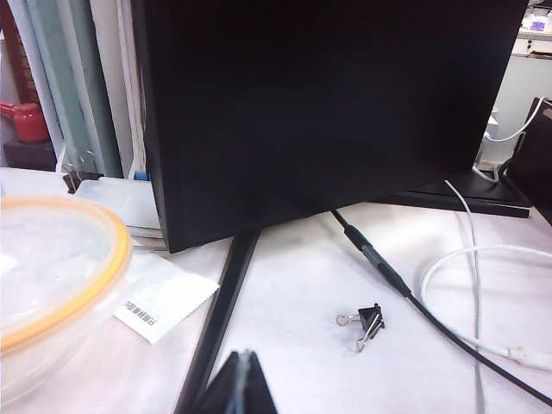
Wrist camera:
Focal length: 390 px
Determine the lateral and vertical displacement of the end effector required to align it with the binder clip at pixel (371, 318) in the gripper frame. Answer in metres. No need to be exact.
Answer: Shift 0.07 m to the right and 0.14 m down.
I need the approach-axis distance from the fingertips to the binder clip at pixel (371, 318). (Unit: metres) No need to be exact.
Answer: Estimated 0.16 m.
